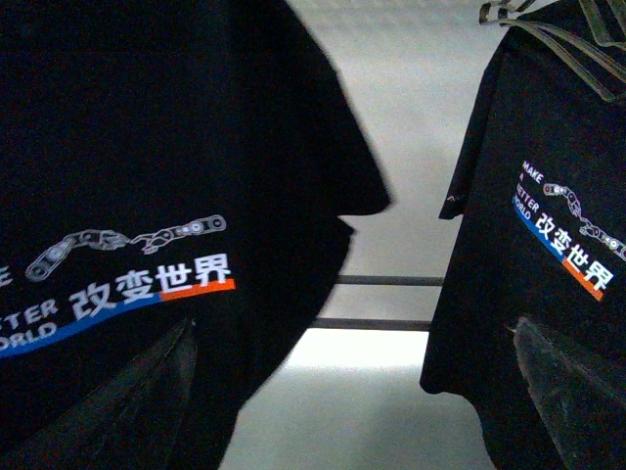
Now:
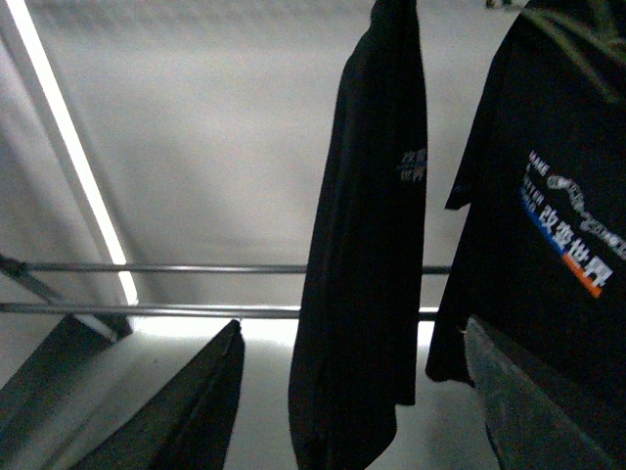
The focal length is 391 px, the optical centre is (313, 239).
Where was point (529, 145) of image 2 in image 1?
[522, 155]
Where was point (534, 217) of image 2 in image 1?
[530, 225]
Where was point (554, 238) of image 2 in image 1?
[552, 244]
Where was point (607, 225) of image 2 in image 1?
[606, 230]
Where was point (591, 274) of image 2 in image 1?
[592, 278]
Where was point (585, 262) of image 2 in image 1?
[585, 267]
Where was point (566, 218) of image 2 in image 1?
[564, 225]
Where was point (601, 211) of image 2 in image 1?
[599, 216]
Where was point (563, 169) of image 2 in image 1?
[558, 177]
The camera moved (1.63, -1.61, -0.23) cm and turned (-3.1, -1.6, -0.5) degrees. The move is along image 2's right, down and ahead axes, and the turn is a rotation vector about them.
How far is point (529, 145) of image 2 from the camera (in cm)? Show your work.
In image 1: (522, 155)
Lens distortion: small
Without the rotation = (522, 155) rotated by (3.1, 1.6, 0.5) degrees = (540, 133)
Shift in y = 133 − 145 = -12 px
Pixels from centre = 133 − 239 = -106 px
Depth = (focal length × move down − pixels from centre × move ahead) ÷ shift = (391 × (-1.61) − (-106) × (-0.23)) ÷ (-12) = (-629.51 − 24.38) ÷ (-12) = -653.89 ÷ (-12) = 54.5 cm
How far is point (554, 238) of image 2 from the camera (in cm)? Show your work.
In image 1: (552, 244)
Lens distortion: small
Without the rotation = (552, 244) rotated by (3.1, 1.6, 0.5) degrees = (567, 225)
Shift in x = 567 − 554 = 13 px
Pixels from centre = 567 − 313 = 254 px
Depth = (focal length × move right − pixels from centre × move ahead) ÷ shift = (391 × 1.63 − 254 × (-0.23)) ÷ 13 = (637.33 − (-58.42)) ÷ 13 = 695.75 ÷ 13 = 53.5 cm
